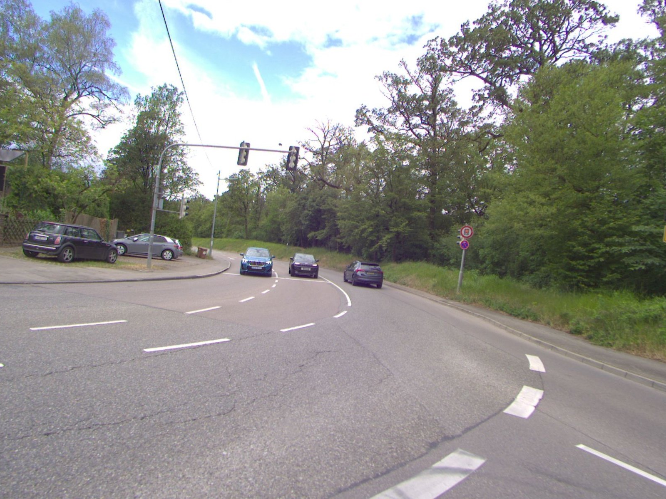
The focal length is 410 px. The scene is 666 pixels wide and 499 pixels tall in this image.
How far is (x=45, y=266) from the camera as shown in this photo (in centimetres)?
1287

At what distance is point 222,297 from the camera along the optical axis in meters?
12.0

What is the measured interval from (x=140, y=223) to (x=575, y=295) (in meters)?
33.9

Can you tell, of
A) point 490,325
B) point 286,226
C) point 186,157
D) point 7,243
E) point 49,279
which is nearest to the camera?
point 49,279

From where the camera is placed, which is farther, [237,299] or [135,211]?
[135,211]

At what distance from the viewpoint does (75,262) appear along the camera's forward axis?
15.6 meters

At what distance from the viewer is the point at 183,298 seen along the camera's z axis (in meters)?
10.8

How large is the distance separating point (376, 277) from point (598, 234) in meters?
11.0

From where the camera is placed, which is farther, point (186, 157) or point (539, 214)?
point (186, 157)

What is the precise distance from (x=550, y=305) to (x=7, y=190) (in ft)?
81.7

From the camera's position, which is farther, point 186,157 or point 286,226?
point 286,226

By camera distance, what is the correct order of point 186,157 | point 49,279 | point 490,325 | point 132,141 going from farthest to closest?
point 186,157 → point 132,141 → point 490,325 → point 49,279

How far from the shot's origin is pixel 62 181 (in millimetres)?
21681

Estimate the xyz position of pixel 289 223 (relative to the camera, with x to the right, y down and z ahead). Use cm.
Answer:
(-730, -415, 6779)

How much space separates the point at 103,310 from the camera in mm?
7722

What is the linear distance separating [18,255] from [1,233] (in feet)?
6.26

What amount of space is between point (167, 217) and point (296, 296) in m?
25.6

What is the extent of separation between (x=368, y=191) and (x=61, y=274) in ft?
98.5

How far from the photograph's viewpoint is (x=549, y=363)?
8050 mm

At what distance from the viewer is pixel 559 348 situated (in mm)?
9409

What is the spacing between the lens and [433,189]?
40.9 meters

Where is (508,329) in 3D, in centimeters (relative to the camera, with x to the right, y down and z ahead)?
(509, 226, 1202)

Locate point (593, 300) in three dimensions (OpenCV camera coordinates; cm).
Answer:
(792, 150, 1267)
